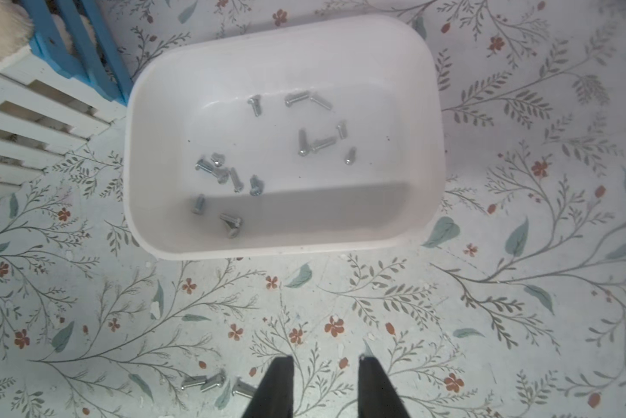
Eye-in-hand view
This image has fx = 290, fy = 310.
> Is the dozen small silver screws to your left, gripper-wise? True or false?
True.
> Is the box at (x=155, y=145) to your left, gripper-wise? True or false?
True.
> quick one: wrist camera frame, up or down for the fingers to point at the dozen small silver screws
Reply in plain English.
Up, in the image.
> Ignoring left-right and up-down, how far ahead of the fingers along the gripper's pointing direction is the box? No need to be exact. Reply in plain English.
Close to 19 cm.
> Give the up/down error between the gripper's forward axis and the box, measured in the wrist camera view. No need to be exact. Reply in plain English.
Offset is 2 cm up.
